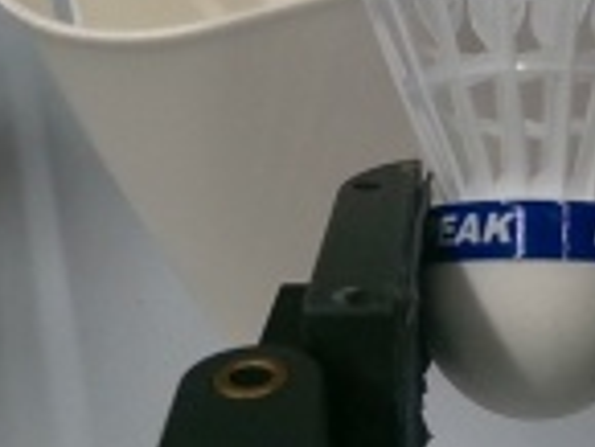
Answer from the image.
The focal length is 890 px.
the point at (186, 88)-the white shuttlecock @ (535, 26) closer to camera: the white shuttlecock @ (535, 26)
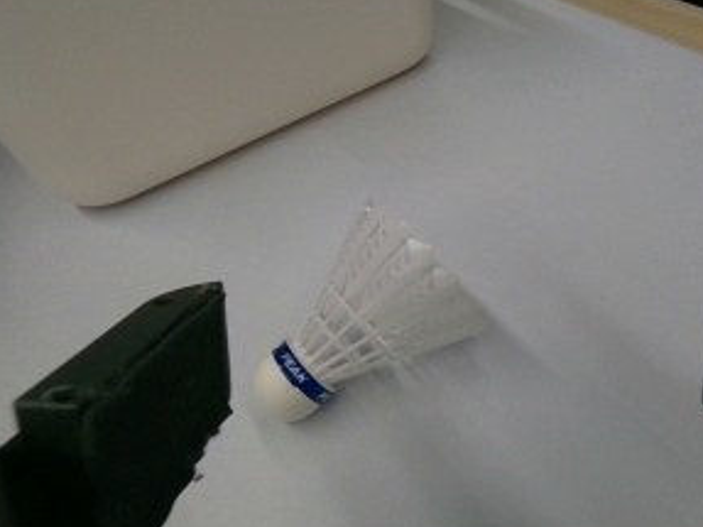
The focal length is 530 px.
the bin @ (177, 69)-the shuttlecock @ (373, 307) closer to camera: the shuttlecock
